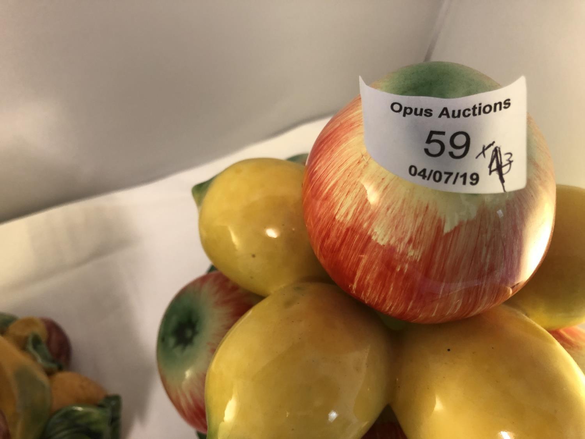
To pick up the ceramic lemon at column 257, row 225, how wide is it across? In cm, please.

around 3.8 centimeters

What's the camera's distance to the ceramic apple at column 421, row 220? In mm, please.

around 153 millimeters

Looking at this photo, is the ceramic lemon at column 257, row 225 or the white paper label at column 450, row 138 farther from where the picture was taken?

the ceramic lemon

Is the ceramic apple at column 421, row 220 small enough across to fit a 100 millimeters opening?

yes

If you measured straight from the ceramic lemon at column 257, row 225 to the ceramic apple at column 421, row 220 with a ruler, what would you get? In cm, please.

around 7.1 centimeters

